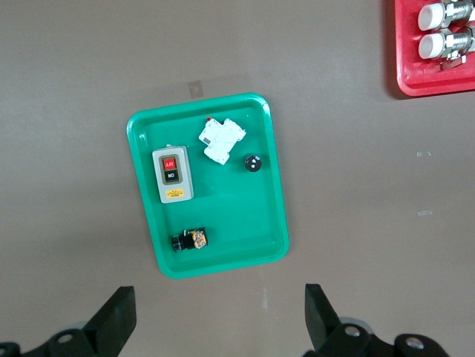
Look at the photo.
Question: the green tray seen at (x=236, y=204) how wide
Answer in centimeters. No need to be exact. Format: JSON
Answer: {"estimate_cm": 26}

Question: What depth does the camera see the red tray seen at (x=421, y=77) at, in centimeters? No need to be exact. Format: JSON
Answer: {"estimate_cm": 55}

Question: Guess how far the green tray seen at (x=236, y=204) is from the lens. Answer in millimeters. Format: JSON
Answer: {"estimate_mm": 582}

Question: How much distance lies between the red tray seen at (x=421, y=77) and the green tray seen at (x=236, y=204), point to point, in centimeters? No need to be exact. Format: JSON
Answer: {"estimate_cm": 44}

